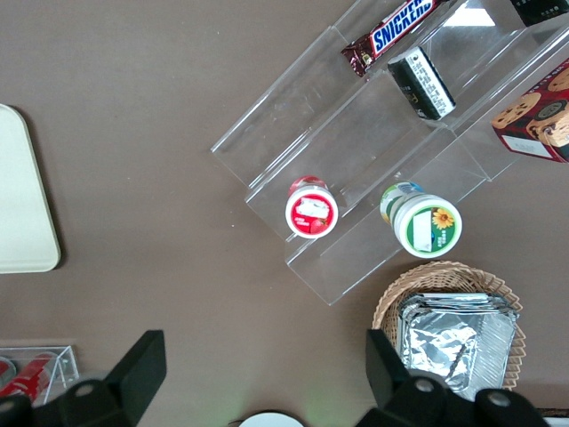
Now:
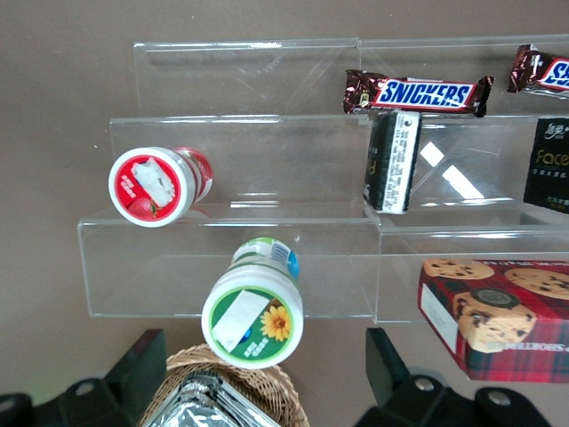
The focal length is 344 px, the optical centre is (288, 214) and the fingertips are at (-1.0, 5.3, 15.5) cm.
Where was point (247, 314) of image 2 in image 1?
[425, 226]
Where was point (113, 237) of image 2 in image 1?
[310, 255]
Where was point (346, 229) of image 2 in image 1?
[430, 145]
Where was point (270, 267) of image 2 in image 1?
[413, 197]
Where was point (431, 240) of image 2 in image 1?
[485, 106]
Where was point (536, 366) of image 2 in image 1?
out of view
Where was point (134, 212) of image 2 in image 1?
[315, 231]
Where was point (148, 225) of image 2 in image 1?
[326, 232]
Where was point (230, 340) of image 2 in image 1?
[426, 245]
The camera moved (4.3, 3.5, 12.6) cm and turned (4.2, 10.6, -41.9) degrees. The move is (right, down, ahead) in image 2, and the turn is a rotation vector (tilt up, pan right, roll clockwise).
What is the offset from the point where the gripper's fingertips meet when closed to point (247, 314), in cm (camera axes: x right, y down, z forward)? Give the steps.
Match in image 1: (425, 226)
Lens distortion: small
With the camera's turn undone = (425, 226) rotated by (-4.2, -10.6, 41.9) degrees = (313, 312)
Disparity in x = 313 − 247 = 66 px
Pixels from centre = 313 − 288 = 25 px
Depth = (focal length × move right − pixels from centre × move ahead) / disparity = (344 × 4.3 − 25 × 12.6) / 66 = (1479.2 − 315) / 66 = 1164.2 / 66 = 17.6 cm
Right of the camera = (x − centre x) × depth / focal length = (247 − 288) × 17.6 / 344 = -2.1 cm
Down from the camera = (y − centre y) × depth / focal length = (314 − 214) × 17.6 / 344 = 5.1 cm
From the fingertips = (right, down, depth) − fingertips = (-2.1, 5.1, 17.6) − (-1.0, 5.3, 15.5) = (-1.1, -0.2, 2.1) cm
Would the fingertips close on that exact spot? no
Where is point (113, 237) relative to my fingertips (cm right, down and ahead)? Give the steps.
Match in image 1: (310, 255)
Lens distortion: small
With the camera's turn undone = (310, 255) rotated by (-4.2, -10.6, 41.9) degrees = (209, 261)
Disparity in x = 209 − 113 = 96 px
Pixels from centre = 209 − 288 = -79 px
Depth = (focal length × move right − pixels from centre × move ahead) / disparity = (344 × 4.3 − (-79) × 12.6) / 96 = (1479.2 − (-995.4)) / 96 = 2474.6 / 96 = 25.8 cm
Right of the camera ≈ -13.3 cm
Down from the camera ≈ 1.8 cm
From the fingertips = (right, down, depth) − fingertips = (-13.3, 1.8, 25.8) − (-1.0, 5.3, 15.5) = (-12.3, -3.5, 10.3) cm
Would the fingertips close on that exact spot? no
